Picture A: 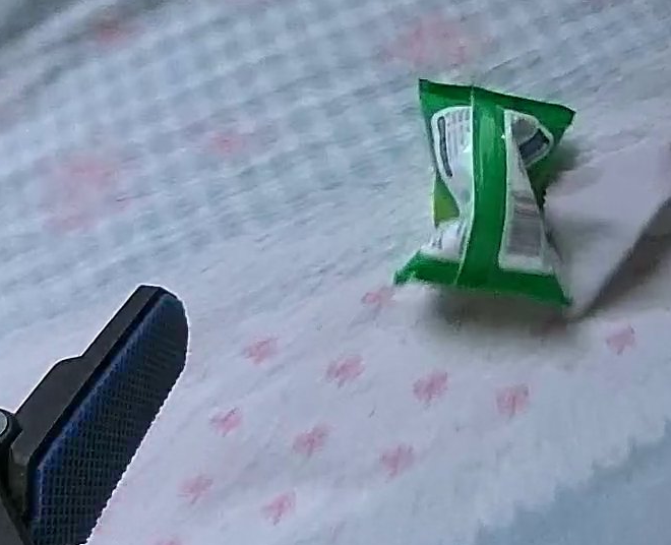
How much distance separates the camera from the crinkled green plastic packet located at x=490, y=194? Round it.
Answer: 10 inches
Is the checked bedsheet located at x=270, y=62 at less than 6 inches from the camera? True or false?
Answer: false
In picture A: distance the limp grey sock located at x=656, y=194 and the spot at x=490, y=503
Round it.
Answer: 6 inches
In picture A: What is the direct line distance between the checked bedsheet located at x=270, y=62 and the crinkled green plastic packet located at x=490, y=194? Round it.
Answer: 6 inches
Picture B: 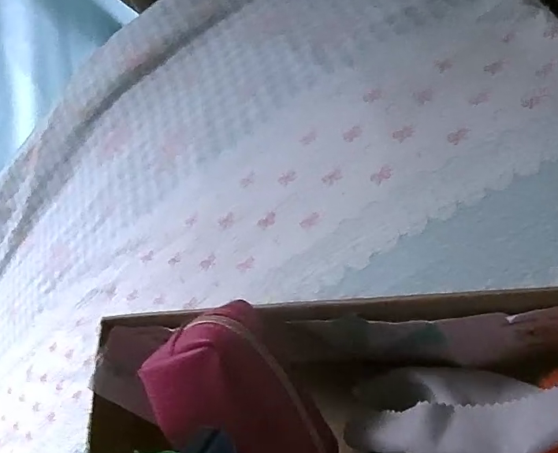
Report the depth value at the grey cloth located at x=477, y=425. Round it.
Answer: 7 inches
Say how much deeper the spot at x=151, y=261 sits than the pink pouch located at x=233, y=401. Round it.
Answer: 9 inches
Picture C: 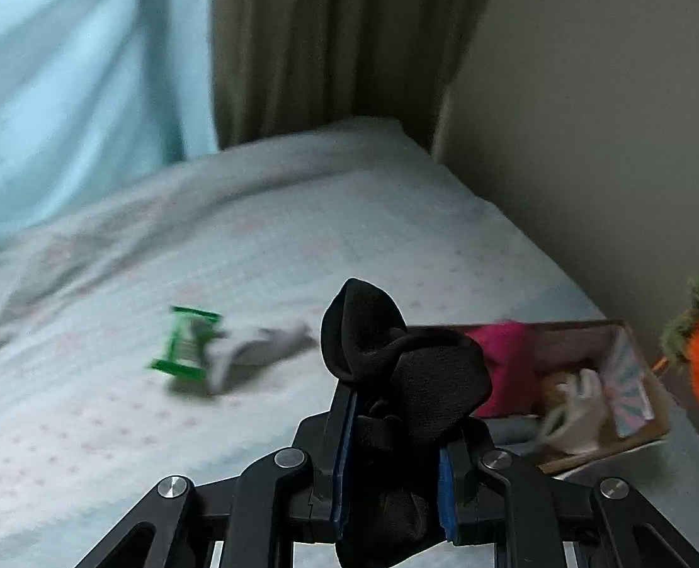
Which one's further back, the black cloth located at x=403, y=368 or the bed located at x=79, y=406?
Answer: the bed
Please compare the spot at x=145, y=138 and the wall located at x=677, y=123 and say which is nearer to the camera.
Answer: the wall located at x=677, y=123
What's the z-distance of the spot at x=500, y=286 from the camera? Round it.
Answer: 21 inches
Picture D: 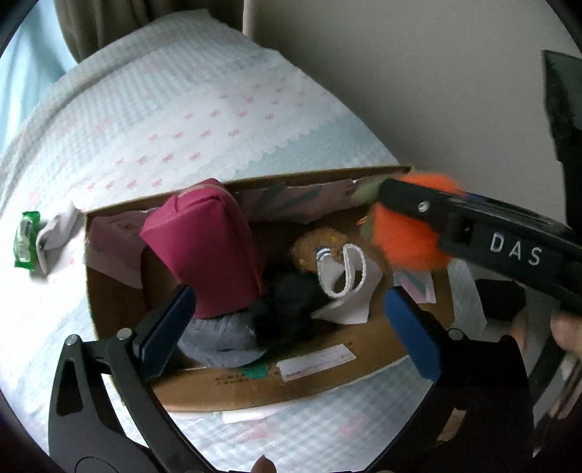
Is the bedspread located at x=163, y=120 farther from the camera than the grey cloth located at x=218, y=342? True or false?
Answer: true
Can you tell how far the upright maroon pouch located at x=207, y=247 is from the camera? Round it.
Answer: 5 inches
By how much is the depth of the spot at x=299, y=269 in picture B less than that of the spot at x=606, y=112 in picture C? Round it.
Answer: 7 inches
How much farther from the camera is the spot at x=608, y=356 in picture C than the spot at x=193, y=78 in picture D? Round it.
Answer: 7 inches
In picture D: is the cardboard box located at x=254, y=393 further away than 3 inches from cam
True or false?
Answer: true
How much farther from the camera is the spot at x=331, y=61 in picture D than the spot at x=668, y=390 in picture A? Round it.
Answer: 4 inches
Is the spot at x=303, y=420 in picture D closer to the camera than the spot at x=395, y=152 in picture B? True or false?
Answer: true
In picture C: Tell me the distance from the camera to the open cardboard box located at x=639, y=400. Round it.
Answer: 14 inches
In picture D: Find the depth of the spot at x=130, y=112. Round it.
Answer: 9 inches
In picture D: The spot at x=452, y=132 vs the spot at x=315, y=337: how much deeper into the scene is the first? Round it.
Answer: 3 inches
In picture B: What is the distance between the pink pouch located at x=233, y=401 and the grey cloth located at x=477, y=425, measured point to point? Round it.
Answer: 4 inches
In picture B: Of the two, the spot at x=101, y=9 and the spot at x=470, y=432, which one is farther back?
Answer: the spot at x=101, y=9
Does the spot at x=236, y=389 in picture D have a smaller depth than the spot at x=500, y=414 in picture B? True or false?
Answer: true
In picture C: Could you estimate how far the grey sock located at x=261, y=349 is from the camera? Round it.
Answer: 18 inches
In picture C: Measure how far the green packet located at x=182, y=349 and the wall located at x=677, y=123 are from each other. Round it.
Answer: 31 inches
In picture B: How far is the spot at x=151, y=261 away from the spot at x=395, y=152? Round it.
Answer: 9 inches
